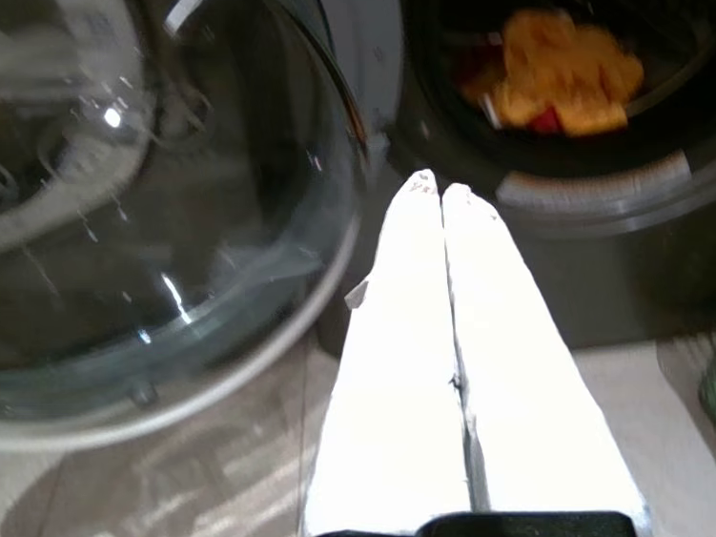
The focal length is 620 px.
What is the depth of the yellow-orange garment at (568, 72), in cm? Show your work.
True span ~ 13.3 cm
Edge pixels: (560, 120), (578, 25)
Span in pixels = sqrt((578 - 560)**2 + (120 - 25)**2) = 97 px
Depth = focal length * true span / span in pixels = 620 * 13.3 / 97 = 85.0 cm
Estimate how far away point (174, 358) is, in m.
0.544
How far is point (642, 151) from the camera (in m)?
0.766
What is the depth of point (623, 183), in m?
0.764
